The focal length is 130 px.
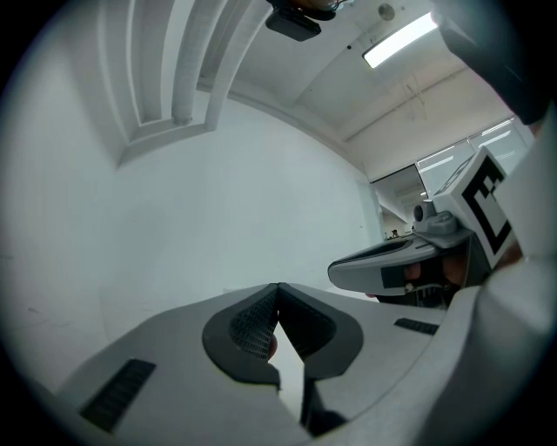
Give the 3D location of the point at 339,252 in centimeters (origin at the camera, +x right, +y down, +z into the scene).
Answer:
(59.2, 29.8, 119.4)

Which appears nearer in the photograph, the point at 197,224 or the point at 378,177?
the point at 197,224

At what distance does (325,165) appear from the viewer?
57.25 inches

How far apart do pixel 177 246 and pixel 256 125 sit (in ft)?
3.781

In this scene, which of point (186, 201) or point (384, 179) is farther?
point (384, 179)

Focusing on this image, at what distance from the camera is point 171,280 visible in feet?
1.618

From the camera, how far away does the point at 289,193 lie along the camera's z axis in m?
1.016

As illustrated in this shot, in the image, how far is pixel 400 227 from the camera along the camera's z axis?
154.24 inches

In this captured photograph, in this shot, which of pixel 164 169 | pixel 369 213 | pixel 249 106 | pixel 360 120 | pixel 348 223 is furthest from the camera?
pixel 360 120

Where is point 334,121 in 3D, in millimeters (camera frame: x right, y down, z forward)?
(1161, -2092, 2232)

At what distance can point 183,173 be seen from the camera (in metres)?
0.635

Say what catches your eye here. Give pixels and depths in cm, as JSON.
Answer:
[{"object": "plain white wall", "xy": [218, 192], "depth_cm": 72.4}]

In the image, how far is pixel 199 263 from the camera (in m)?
0.586

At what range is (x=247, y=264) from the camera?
0.715 metres

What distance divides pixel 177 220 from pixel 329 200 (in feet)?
4.208

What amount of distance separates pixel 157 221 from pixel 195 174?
33.5 cm

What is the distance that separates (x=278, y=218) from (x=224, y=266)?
0.467 metres

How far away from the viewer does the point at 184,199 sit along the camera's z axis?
61.6 centimetres
